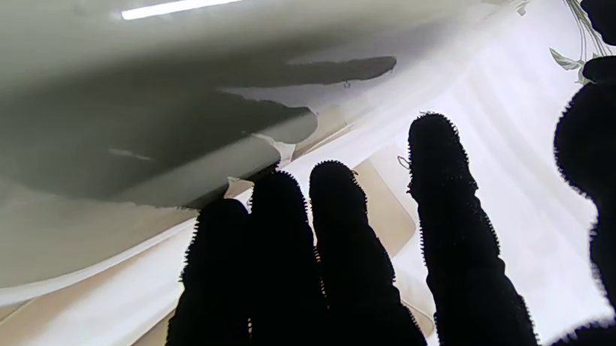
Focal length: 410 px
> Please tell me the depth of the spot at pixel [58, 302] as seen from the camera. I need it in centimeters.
38
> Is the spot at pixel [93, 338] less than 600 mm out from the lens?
yes
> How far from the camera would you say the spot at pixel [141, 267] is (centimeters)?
40
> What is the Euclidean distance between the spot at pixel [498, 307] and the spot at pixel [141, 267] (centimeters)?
37
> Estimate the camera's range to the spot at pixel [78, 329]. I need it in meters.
0.38
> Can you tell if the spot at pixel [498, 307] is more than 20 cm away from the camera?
no
